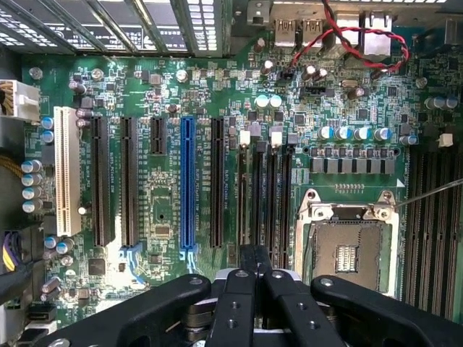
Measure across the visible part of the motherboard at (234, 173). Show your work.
Physical span ≈ 27.2 cm
Edges: (27, 191), (410, 159)
Span in the image = √((410 − 27)² + (191 − 159)²) = 384 px
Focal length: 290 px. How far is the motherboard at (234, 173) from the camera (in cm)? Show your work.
Depth = focal length × physical span / span in the image = 290 × 27.2 / 384 = 20.5 cm
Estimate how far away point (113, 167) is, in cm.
20.2
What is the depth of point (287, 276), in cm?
11.5
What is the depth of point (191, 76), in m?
0.200
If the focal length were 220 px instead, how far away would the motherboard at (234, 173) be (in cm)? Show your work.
Depth = focal length × physical span / span in the image = 220 × 27.2 / 384 = 15.6 cm
